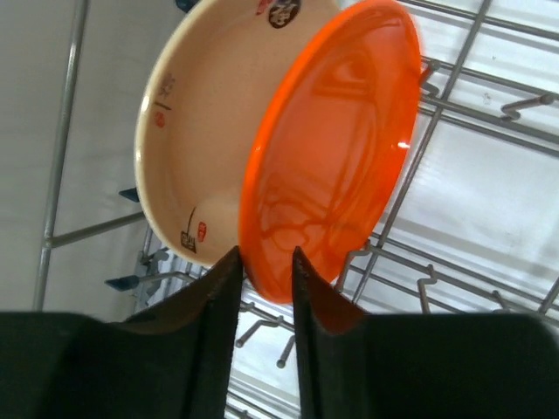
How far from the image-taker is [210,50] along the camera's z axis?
0.141 meters

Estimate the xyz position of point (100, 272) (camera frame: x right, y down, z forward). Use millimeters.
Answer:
(-163, 55, 310)

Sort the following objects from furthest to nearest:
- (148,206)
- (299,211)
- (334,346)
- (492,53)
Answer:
1. (492,53)
2. (299,211)
3. (148,206)
4. (334,346)

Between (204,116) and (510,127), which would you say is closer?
(204,116)

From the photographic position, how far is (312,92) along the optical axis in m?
0.143

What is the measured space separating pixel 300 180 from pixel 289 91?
0.210 feet

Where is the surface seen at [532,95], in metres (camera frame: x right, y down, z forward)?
(0.161, -0.074, 0.215)

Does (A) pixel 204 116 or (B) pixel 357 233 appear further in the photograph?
(B) pixel 357 233

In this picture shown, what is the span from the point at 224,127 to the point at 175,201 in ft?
0.143

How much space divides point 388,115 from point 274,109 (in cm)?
11.1

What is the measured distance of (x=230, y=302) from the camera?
4.40 inches

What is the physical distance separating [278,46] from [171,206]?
9.5 cm

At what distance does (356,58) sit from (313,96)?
0.089 feet

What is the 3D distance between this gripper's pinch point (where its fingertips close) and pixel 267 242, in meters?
0.008

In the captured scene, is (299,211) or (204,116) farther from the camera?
(299,211)

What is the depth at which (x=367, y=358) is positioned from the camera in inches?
1.36

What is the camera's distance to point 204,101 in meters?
0.154

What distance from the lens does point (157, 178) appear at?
5.62 inches

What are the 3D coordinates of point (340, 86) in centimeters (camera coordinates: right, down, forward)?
(2.8, -5.8, 15.6)

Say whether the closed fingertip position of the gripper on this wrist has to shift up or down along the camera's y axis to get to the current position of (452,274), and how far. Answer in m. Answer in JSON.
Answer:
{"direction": "down", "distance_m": 0.029}

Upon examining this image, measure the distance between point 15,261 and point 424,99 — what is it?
277 millimetres

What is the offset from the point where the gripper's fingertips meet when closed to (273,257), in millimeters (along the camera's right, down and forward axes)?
(3, 4, 13)

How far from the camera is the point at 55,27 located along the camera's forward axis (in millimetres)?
193

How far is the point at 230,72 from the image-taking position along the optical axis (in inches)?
6.18

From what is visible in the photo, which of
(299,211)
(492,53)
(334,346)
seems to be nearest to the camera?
(334,346)

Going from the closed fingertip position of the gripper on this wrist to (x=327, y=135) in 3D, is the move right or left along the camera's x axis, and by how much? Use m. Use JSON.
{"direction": "right", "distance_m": 0.030}

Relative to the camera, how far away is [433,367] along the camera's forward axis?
0.031 meters
